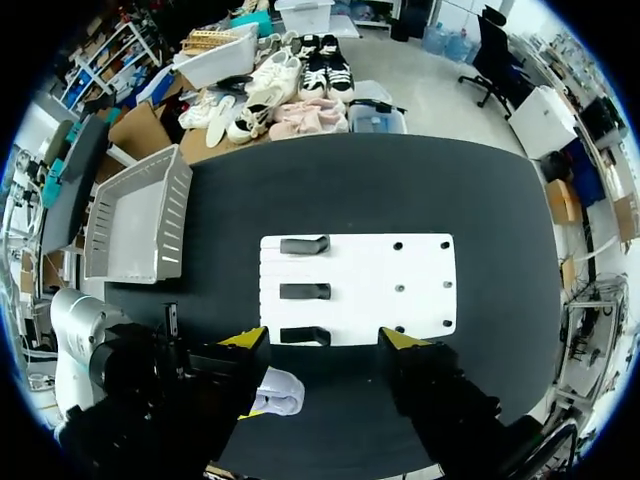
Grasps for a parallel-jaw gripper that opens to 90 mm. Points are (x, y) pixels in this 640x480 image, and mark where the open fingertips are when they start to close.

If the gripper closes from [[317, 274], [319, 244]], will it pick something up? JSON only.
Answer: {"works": false, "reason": "finger_hits_object"}

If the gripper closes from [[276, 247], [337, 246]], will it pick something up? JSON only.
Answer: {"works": true}

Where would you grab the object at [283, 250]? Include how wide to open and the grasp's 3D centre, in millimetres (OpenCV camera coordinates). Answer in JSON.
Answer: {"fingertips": [[306, 233], [306, 262]], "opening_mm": 41, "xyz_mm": [-25, -4, 294]}

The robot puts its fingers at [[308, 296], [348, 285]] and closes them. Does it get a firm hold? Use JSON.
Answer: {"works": false, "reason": "finger_hits_object"}

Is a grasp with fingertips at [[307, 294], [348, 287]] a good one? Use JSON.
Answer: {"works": false, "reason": "finger_hits_object"}

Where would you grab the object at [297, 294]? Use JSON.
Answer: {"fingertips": [[306, 276], [306, 306]]}

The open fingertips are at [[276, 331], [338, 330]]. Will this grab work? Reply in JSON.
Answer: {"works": true}

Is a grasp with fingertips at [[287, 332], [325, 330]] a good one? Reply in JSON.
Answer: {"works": false, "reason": "too_narrow"}

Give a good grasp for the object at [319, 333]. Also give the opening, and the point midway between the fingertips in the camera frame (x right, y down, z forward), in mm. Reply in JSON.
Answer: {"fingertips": [[305, 318], [307, 347]], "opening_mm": 43, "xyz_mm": [-24, 113, 274]}

